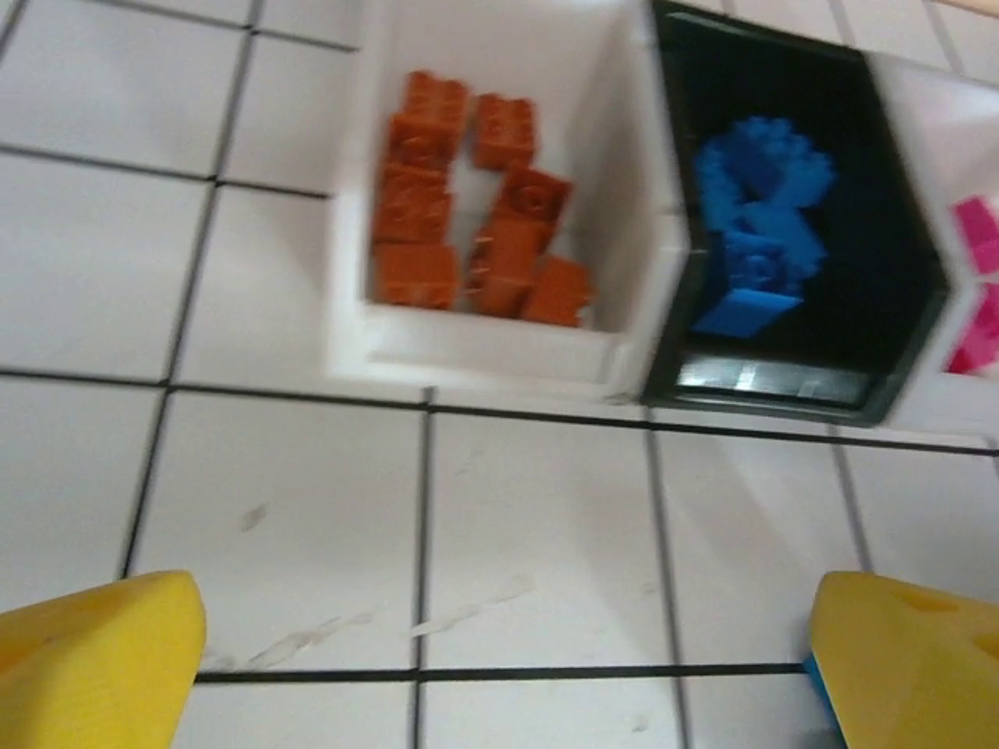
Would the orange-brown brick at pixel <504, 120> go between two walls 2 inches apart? Yes.
